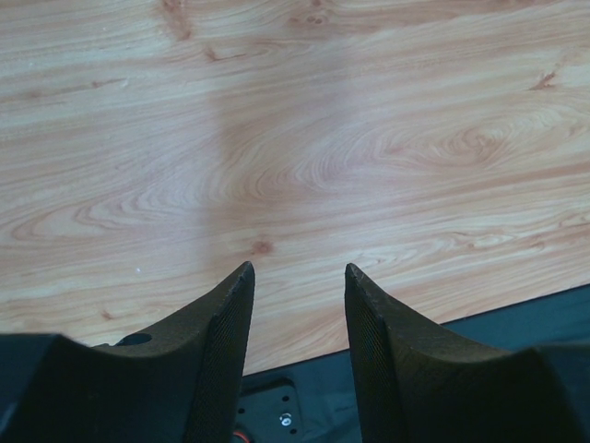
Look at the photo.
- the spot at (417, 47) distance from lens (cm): 26
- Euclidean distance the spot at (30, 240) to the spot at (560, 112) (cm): 42
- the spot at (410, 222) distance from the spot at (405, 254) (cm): 3
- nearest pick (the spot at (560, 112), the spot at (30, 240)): spot at (30, 240)
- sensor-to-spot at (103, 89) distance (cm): 23
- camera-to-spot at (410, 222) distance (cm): 30
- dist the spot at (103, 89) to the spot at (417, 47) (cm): 22
